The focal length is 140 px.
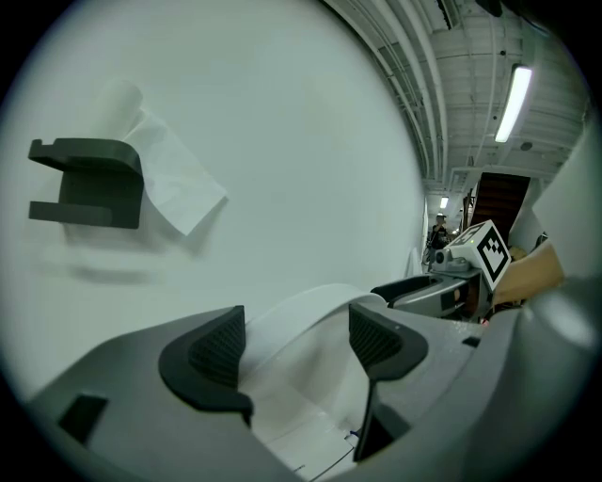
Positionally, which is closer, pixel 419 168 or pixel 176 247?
pixel 176 247

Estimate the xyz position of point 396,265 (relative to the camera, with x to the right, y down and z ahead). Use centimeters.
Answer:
(89.5, 26.4, 116.5)

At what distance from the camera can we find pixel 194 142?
18.3 cm

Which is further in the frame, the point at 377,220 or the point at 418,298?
the point at 377,220

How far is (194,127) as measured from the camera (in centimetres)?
17.6

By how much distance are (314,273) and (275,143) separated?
1.182ft

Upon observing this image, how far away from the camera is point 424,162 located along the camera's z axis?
2.15 m

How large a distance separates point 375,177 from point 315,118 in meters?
0.45

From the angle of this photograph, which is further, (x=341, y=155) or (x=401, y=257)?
(x=401, y=257)

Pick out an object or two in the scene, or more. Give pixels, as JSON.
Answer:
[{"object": "fluorescent tube", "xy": [516, 102]}]

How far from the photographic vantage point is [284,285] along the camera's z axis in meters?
0.35

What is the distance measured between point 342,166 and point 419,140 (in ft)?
8.95

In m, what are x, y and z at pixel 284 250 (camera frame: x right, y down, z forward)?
(-0.038, 0.032, 0.337)

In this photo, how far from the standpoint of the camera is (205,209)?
0.20 metres

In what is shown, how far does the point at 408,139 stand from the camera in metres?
1.34

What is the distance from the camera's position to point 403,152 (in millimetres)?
1067

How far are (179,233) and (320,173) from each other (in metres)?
0.36

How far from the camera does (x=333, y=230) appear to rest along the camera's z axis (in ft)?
1.47
